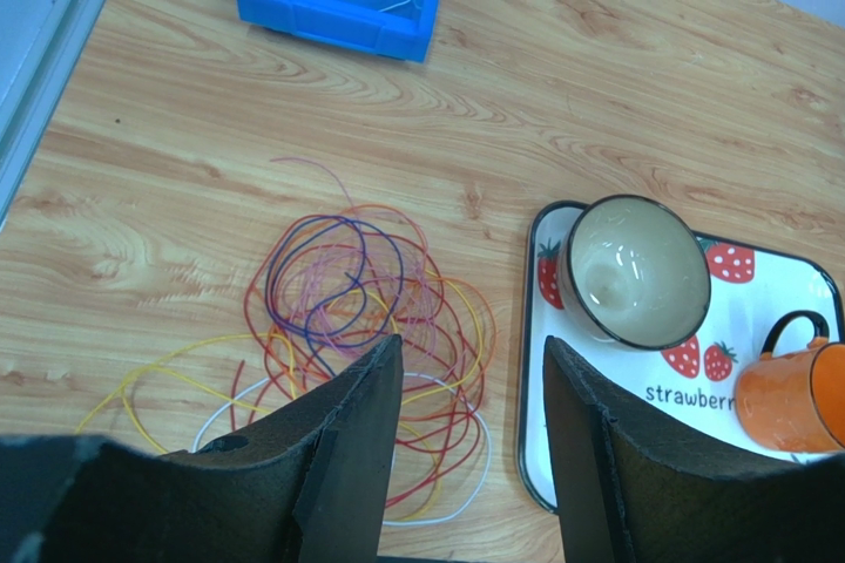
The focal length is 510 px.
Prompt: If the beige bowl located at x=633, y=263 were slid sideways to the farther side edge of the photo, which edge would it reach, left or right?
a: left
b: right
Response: a: left

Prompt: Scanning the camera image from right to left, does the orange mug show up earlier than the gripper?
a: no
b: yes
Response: b: yes

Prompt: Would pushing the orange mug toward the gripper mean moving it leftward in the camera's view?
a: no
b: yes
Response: b: yes

